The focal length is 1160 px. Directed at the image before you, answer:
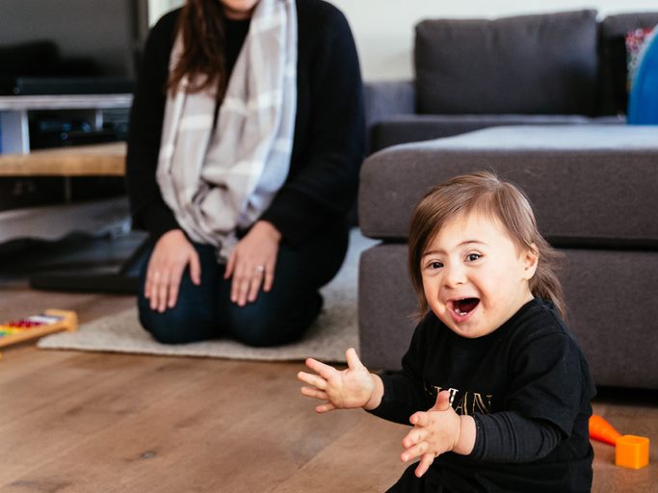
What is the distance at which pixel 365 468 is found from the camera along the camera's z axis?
1.63 metres

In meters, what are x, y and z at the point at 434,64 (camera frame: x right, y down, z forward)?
(0.37, -0.65, 4.20)

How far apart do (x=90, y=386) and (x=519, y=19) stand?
254 centimetres

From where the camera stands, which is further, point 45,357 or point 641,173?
point 45,357

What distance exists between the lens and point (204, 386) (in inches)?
83.6

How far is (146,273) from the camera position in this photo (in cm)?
245

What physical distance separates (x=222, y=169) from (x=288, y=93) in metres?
0.22

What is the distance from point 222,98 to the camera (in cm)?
255

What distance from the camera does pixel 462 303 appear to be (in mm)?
1256

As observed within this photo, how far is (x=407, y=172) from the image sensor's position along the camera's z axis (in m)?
2.07

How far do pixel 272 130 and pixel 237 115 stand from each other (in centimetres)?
11

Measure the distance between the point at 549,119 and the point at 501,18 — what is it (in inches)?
26.3

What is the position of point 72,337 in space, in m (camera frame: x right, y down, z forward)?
(-0.56, 0.20, 2.51)

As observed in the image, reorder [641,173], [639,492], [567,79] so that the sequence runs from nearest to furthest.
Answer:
1. [639,492]
2. [641,173]
3. [567,79]

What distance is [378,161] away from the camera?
2.10 metres

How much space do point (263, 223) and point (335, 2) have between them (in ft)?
8.26

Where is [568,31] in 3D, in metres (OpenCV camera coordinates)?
(0.82, -0.74, 4.05)

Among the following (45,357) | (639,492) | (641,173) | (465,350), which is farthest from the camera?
(45,357)

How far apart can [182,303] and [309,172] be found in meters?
0.38

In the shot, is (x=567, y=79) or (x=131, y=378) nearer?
(x=131, y=378)

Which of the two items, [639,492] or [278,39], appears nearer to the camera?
[639,492]

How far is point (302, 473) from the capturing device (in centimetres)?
161

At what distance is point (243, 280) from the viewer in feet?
7.76
